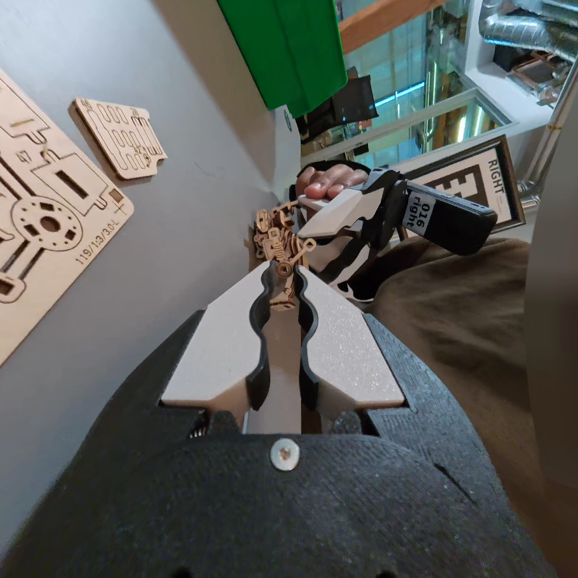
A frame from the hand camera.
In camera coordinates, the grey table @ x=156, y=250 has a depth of 0.109 m.
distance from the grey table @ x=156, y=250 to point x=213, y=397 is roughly 0.075 m
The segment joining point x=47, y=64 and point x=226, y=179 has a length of 0.106 m.
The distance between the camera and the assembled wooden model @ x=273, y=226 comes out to 0.198 m.
